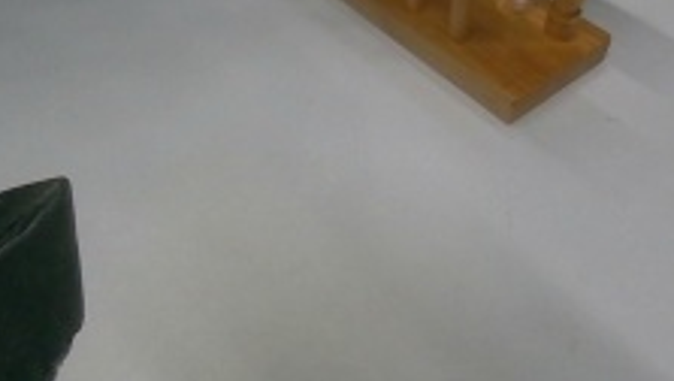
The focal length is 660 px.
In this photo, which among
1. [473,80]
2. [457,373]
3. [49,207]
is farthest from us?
[473,80]

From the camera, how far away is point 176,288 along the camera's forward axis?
244mm

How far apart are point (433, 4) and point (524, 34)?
1.84 inches

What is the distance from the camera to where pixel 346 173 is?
10.85 inches

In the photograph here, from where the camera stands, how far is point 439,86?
0.306 m

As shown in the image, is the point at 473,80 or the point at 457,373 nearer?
the point at 457,373

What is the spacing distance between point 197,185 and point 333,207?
58mm

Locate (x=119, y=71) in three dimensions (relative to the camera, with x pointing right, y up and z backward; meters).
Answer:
(-0.106, 0.059, -0.318)

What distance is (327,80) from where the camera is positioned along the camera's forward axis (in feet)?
1.017

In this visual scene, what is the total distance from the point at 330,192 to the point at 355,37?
0.322 feet

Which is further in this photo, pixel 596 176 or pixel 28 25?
pixel 28 25

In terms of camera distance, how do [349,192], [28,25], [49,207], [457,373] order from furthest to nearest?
[28,25] → [349,192] → [457,373] → [49,207]

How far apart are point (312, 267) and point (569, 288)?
0.094 meters

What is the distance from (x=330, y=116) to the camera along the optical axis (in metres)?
0.296

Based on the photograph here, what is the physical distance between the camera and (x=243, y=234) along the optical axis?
25.8cm

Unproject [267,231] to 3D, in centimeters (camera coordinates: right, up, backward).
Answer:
(-2.7, -1.6, -25.9)

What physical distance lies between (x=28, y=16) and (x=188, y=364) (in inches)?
8.89

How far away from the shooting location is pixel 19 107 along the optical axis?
0.305 metres

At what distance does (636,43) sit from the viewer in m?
0.320

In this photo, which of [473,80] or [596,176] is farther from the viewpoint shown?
[473,80]

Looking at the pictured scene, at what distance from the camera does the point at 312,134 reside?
0.950 feet

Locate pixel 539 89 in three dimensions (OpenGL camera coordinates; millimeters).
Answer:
(88, 44, -283)

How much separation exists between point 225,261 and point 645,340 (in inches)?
5.99
